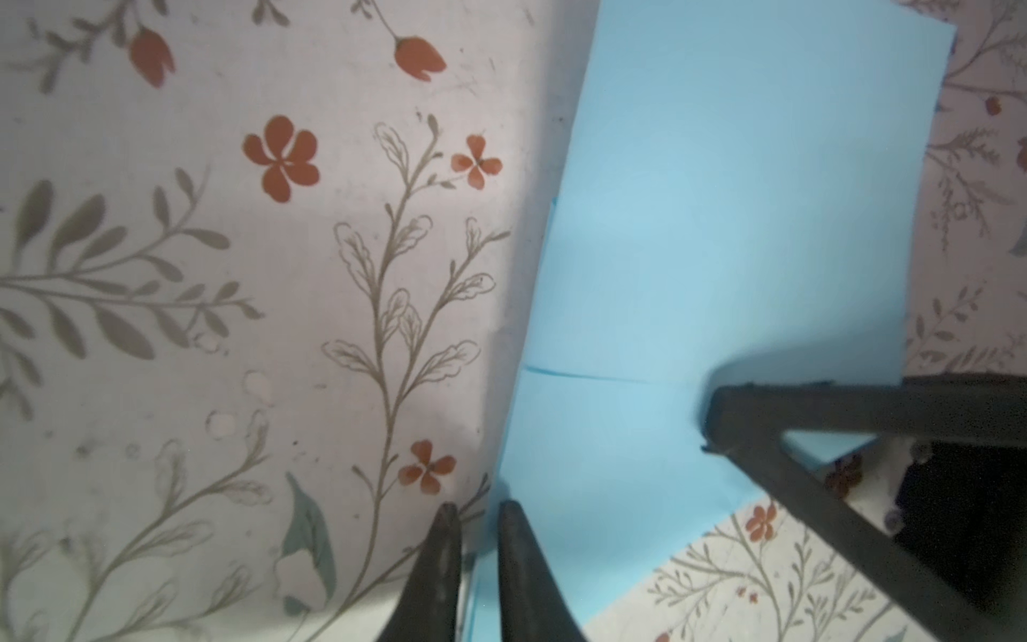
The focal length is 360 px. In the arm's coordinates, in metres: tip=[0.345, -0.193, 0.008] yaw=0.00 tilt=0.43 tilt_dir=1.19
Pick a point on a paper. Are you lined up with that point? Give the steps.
Paper: pixel (725, 257)
Going straight down, the gripper lands at: (476, 512)
Offset right in the picture ≈ 0.072 m
Offset up in the picture ≈ 0.066 m
Picture right, in the arm's axes = (cos(yaw), sin(yaw)) = (cos(0.00), sin(0.00)) = (1.000, 0.000)
Picture up, in the arm's axes = (-sin(yaw), cos(yaw)) = (0.000, 1.000)
Move = offset right · picture right + offset up · picture up = 0.072 · (1.000, 0.000) + 0.066 · (0.000, 1.000) = (0.072, 0.066) m
New position = tip + move = (0.345, -0.193) + (0.072, 0.066) = (0.417, -0.127) m
Distance to move = √(0.072² + 0.066²) = 0.098 m
Lined up (within 0.02 m)? 0.098 ≥ 0.02, so no
